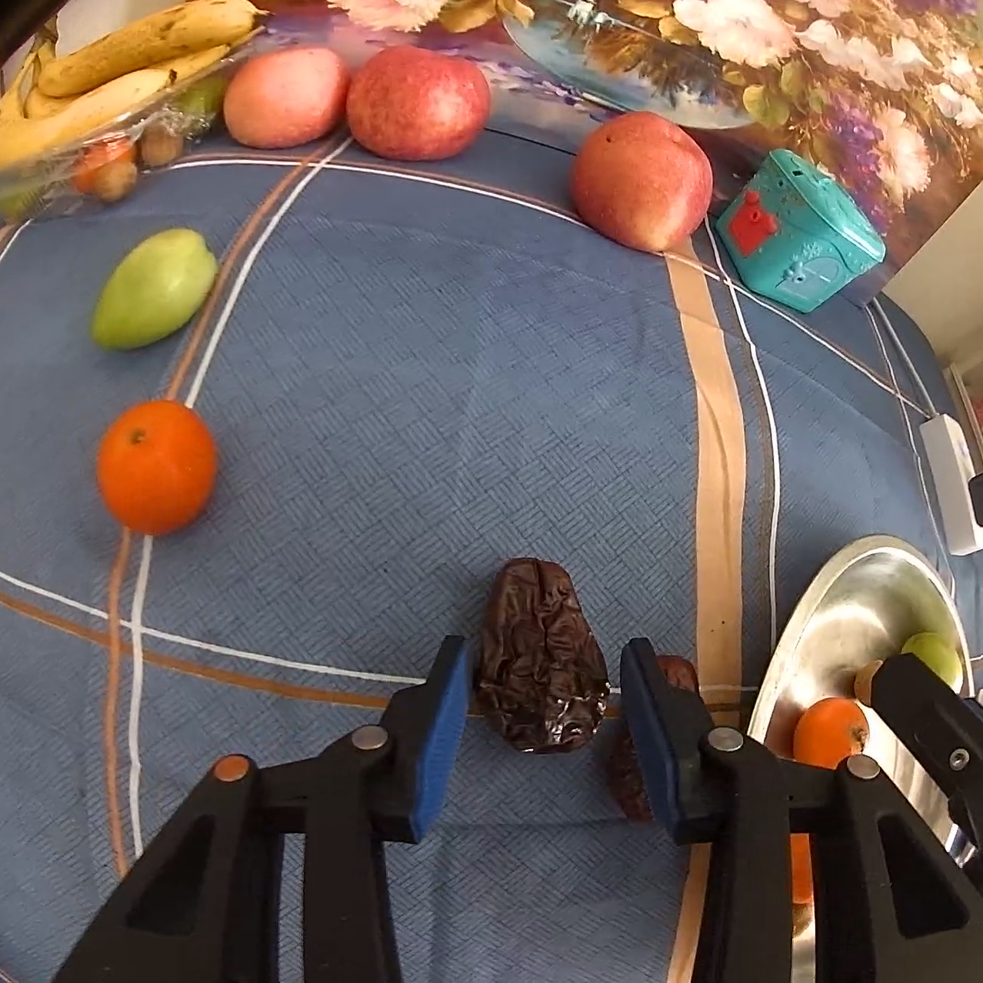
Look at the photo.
To carry something from the orange seen at 159,453 over to the dark wrinkled date seen at 540,679, which direction in the camera image does the arm travel, right or left?
Answer: right
Dragging the mouse pointer from the dark wrinkled date seen at 540,679 to the orange seen at 159,453 in this image, which way would it move, left or right?
Answer: left
